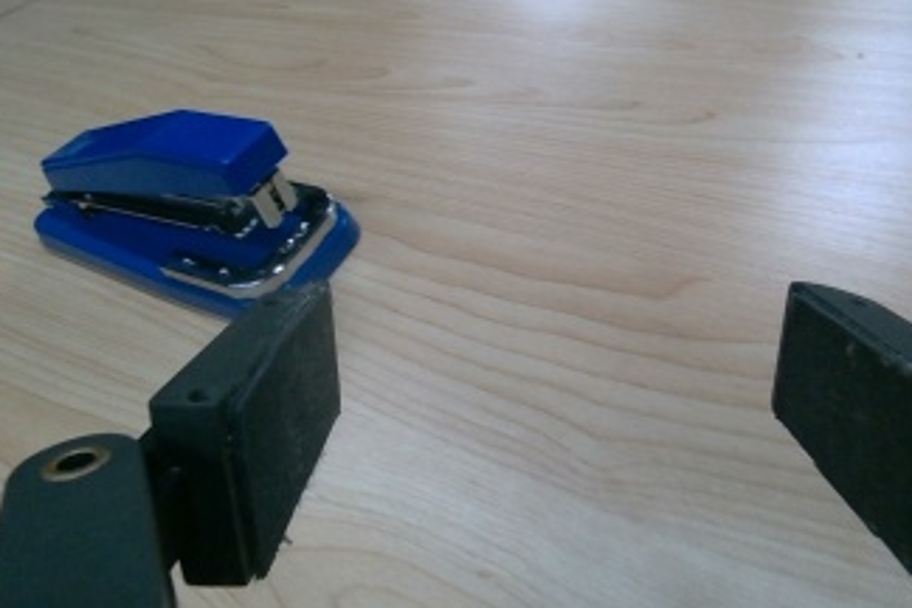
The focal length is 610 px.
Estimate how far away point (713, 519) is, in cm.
14.9
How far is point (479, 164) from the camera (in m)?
0.257
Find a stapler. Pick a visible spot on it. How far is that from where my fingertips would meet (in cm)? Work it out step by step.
Where the fingertips would meet: at (556, 322), depth ≈ 11.2 cm
Stapler: at (175, 209), depth ≈ 21.4 cm
Ahead = object depth - fingertip depth = 21.4 - 11.2 = 10.2 cm
Right of the fingertips ≈ -12.5 cm
Down from the fingertips ≈ -3.3 cm
Straight-line distance = √(ahead² + right² + down²) = √(10.2² + (-12.5)² + (-3.3)²) = 16.5 cm
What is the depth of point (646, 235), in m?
0.217
